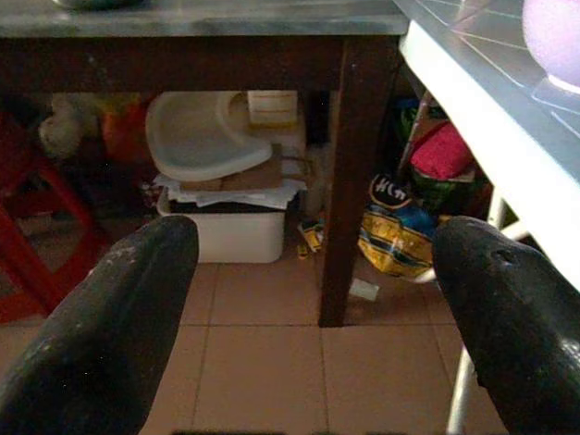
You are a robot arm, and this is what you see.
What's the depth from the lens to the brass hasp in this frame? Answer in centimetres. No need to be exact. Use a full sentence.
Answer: I'd need a view that shows the brass hasp, and this one doesn't.
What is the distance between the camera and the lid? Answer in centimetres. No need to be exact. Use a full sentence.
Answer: The photo places the lid at a depth of 100 centimetres.
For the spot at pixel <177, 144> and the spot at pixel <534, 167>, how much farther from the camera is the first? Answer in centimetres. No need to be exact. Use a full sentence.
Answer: The spot at pixel <177, 144> is more remote from the camera than the spot at pixel <534, 167> by 76 centimetres.
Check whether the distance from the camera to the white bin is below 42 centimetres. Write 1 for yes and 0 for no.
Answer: 0
